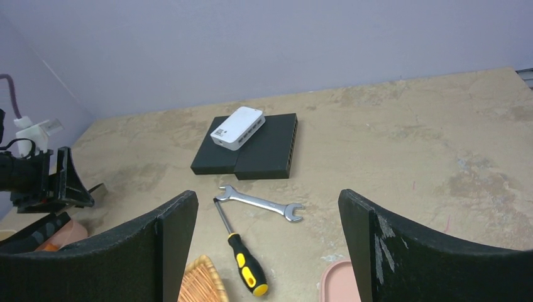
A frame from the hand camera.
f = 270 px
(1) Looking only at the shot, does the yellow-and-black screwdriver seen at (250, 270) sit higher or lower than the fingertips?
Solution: lower
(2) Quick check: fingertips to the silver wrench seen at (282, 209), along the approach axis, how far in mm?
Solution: 157 mm
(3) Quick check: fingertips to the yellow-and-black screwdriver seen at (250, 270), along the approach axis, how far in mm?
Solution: 52 mm
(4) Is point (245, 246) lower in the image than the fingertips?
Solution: yes
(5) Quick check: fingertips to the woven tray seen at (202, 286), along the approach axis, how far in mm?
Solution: 39 mm
